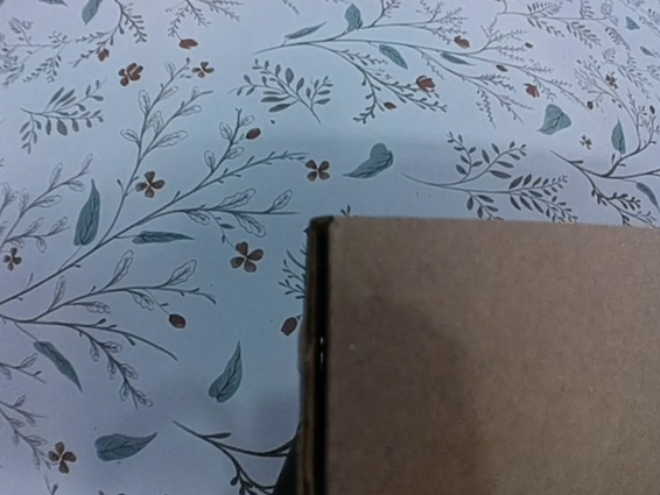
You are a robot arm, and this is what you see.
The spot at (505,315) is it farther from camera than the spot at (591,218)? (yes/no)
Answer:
no
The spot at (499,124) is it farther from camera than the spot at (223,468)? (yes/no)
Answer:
yes
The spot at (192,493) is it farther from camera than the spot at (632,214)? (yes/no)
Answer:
no
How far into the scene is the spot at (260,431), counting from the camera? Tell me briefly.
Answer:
Depth: 154 mm.
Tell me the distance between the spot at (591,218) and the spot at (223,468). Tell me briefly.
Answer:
About 236 mm apart.
